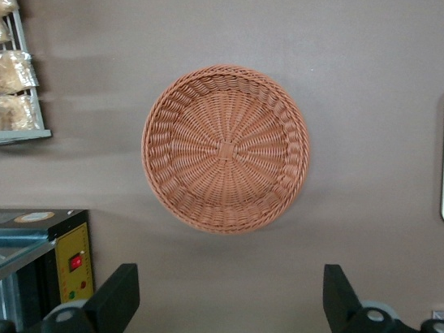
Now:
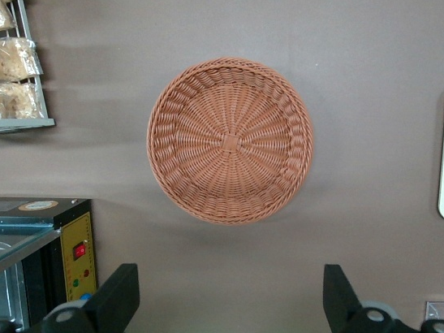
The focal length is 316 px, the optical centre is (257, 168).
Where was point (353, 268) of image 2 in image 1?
[355, 277]
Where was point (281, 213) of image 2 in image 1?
[279, 221]
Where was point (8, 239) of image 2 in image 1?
[2, 251]
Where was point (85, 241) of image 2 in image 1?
[82, 252]
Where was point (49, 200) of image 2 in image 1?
[45, 211]
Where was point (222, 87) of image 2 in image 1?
[216, 94]
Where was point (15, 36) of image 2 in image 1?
[11, 49]
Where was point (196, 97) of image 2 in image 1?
[191, 106]
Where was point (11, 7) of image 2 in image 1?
[7, 21]
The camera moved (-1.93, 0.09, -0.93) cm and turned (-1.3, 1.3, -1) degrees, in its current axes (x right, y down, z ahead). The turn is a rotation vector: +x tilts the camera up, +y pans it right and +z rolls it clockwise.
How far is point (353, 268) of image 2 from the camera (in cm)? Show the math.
Match in image 1: (355, 277)
Lens distortion: small
Without the rotation = (355, 277) rotated by (1.3, -1.3, 1) degrees = (345, 270)
Shift in x = 345 - 353 = -8 px, too small to triangulate
Depth by eye ≈ 64.5 cm
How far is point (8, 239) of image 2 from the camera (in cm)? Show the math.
Match in image 1: (2, 251)
Lens distortion: small
Without the rotation = (2, 251) rotated by (1.3, -1.3, 1) degrees = (-10, 240)
Shift in x = -10 - 8 = -18 px
Pixels from centre = -10 - 257 = -267 px
Depth = (focal length × move right - pixels from centre × move ahead) / shift = (316 × (-1.93) - (-267) × (-0.93)) / (-18) = (-609.88 - 248.31) / (-18) = -858.19 / (-18) = 47.7 cm
